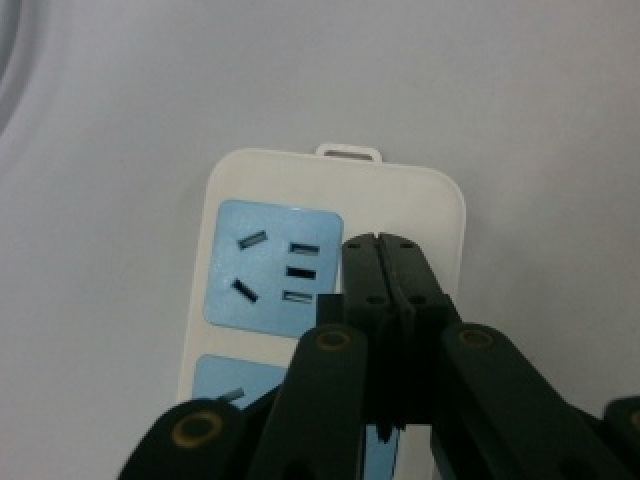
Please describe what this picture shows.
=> A black gripper reaches over a white power strip with blue socket panels, which lies on a plain pale grey surface.
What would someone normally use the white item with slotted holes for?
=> It is used to plug in several electrical devices from one power source.
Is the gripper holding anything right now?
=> No, its fingers are closed together and nothing can be seen held between them.
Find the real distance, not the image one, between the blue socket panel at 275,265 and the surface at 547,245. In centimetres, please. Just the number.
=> 8.6
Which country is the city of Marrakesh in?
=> Marrakesh is in Morocco.
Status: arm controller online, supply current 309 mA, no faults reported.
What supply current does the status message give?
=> 309 mA
